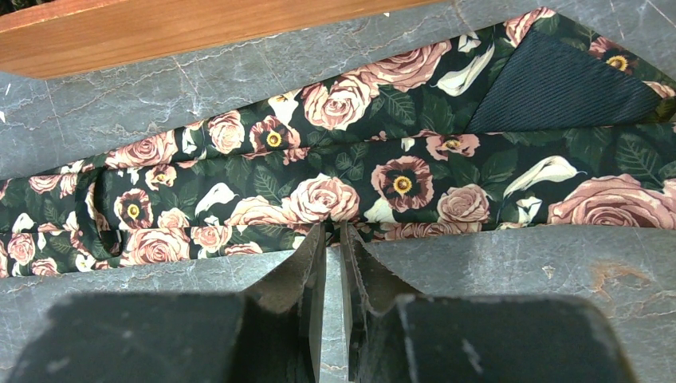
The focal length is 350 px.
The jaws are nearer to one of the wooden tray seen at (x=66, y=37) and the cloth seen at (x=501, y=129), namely the cloth.
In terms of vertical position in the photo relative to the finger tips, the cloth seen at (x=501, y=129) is further up.
